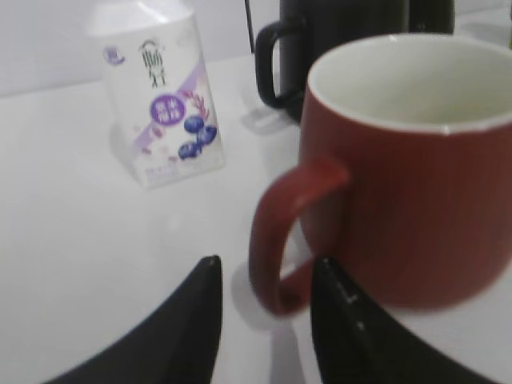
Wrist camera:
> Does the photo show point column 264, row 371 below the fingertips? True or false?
True.
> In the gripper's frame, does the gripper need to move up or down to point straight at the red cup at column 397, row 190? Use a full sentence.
For pointing at the red cup at column 397, row 190, the required vertical shift in the gripper frame is up.
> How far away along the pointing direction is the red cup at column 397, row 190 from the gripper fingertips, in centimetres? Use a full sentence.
The gripper's remaining advance to be level with the red cup at column 397, row 190 is 1.3 cm.
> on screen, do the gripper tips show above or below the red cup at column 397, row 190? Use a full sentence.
In the 2D image, the gripper tips are below the red cup at column 397, row 190.
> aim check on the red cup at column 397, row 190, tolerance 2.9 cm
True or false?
false
